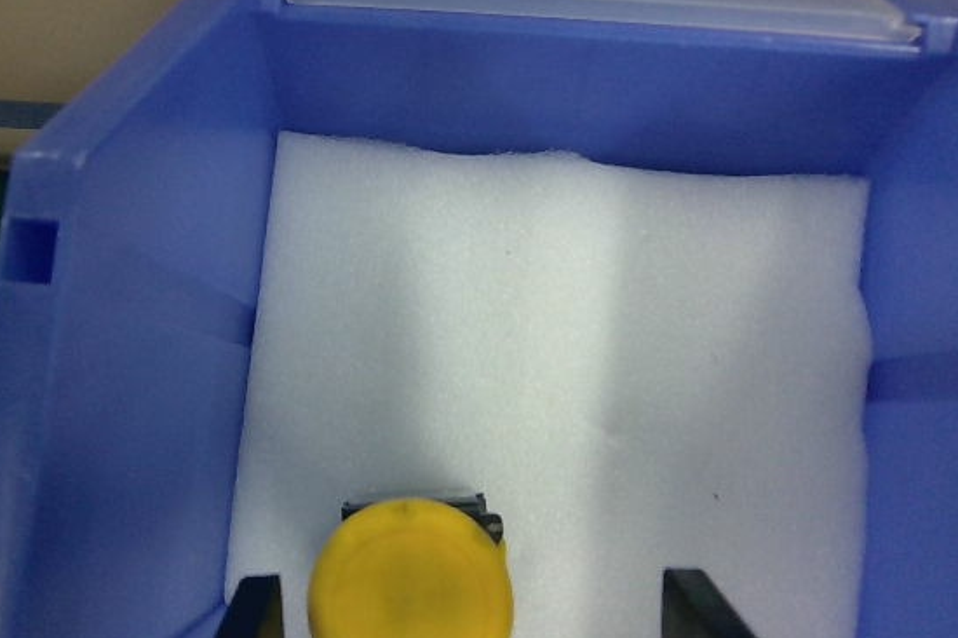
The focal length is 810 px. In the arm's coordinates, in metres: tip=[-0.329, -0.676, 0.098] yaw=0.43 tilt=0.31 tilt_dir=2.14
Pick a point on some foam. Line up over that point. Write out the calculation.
Foam: pixel (624, 352)
Spot straight below the gripper: (468, 605)
Offset right in the image ≈ 0.046 m
Offset up in the image ≈ 0.058 m
Image right, in the arm's axes = (cos(yaw), sin(yaw)) = (cos(0.43), sin(0.43)) = (0.909, 0.417)
Image up, in the arm's axes = (-sin(yaw), cos(yaw)) = (-0.417, 0.909)
Move = offset right × image right + offset up × image up = 0.046 × (0.909, 0.417) + 0.058 × (-0.417, 0.909) = (0.018, 0.072) m
New position = tip + move = (-0.329, -0.676) + (0.018, 0.072) = (-0.311, -0.604) m
Distance to move = √(0.018² + 0.072²) = 0.074 m
Lined up before moving (within 0.02 m)? 0.074 ≥ 0.02, so no
